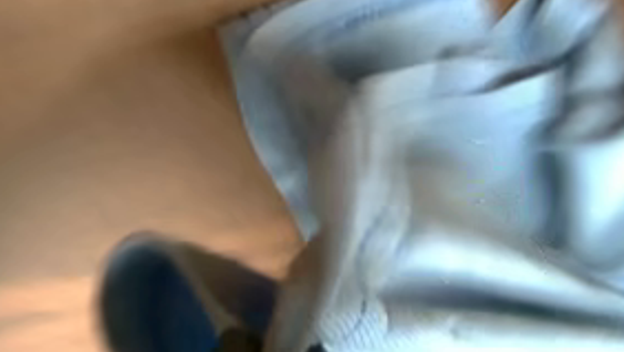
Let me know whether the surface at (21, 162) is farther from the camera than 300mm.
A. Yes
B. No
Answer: B.
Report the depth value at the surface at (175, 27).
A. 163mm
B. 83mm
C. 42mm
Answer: A.
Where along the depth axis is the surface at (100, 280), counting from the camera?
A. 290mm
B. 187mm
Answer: B.
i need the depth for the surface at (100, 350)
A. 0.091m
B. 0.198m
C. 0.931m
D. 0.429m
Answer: B.
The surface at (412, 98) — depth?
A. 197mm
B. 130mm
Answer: A.
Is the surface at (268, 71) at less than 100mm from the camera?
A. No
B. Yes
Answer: A.
